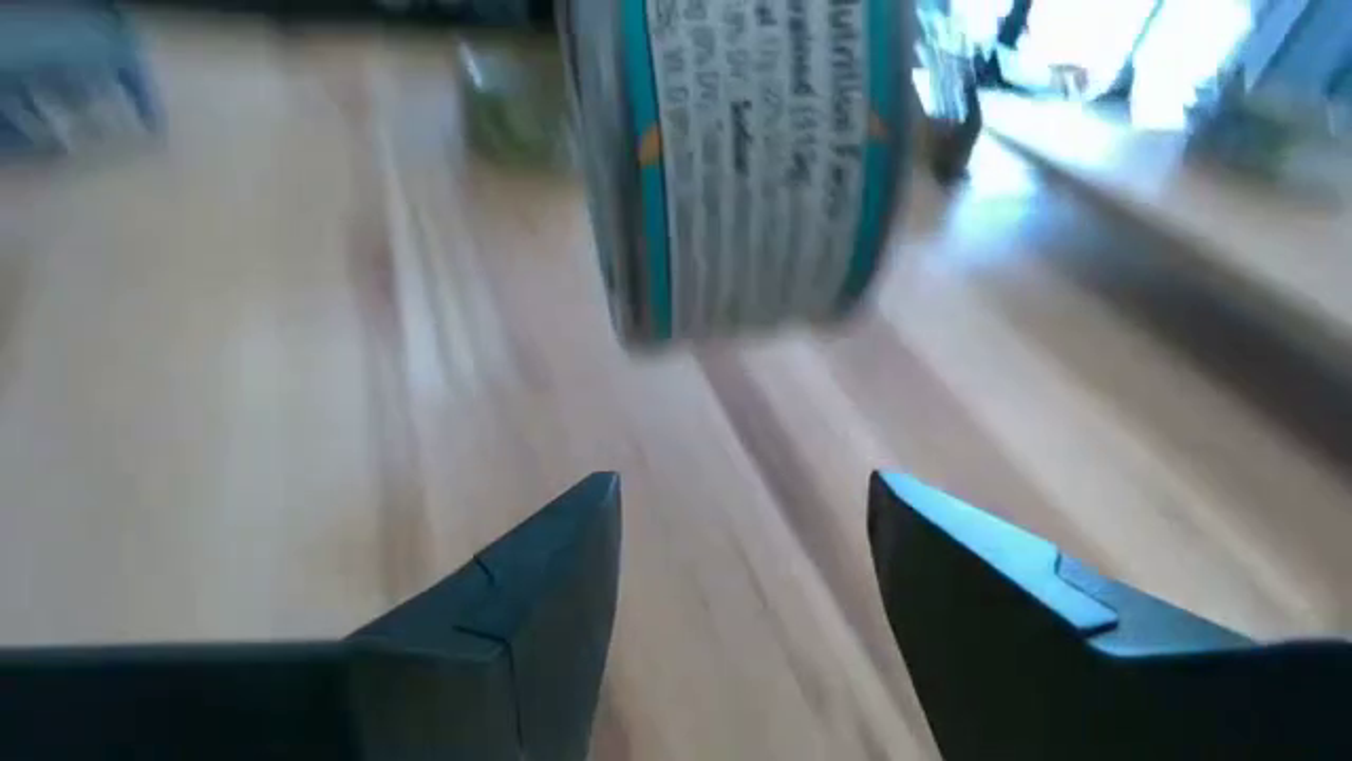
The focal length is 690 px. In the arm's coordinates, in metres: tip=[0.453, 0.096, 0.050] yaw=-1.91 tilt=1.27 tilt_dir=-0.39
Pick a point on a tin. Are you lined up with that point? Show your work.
Tin: at (740, 170)
Spot straight below the gripper: (697, 682)
Error right in the image ≈ -0.011 m (measured parallel to the ground, though from here the point appears right of the landing spot)
Error up in the image ≈ 0.008 m
Image right, in the arm's axes = (cos(yaw), sin(yaw)) = (cos(-1.91), sin(-1.91)) = (-0.333, -0.943)
Image up, in the arm's axes = (-sin(yaw), cos(yaw)) = (0.943, -0.333)
Move = error right × image right + error up × image up = -0.011 × (-0.333, -0.943) + 0.008 × (0.943, -0.333) = (0.011, 0.008) m
New position = tip + move = (0.453, 0.096) + (0.011, 0.008) = (0.464, 0.104) m
Length of the move = √(0.011² + 0.008²) = 0.014 m
Lined up (within 0.02 m)? 0.014 < 0.02, so yes
